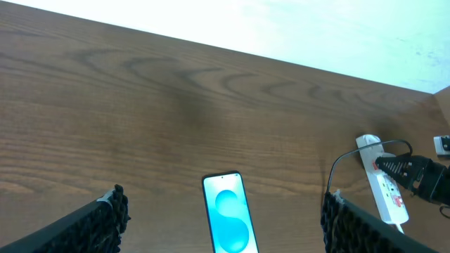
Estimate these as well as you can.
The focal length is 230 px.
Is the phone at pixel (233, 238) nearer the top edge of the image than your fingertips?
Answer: No.
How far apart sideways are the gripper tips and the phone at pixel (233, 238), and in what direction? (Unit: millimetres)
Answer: I'd say 12 mm right.
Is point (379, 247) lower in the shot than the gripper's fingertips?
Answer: Yes.
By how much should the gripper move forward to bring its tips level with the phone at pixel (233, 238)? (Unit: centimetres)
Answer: Estimated 18.8 cm.
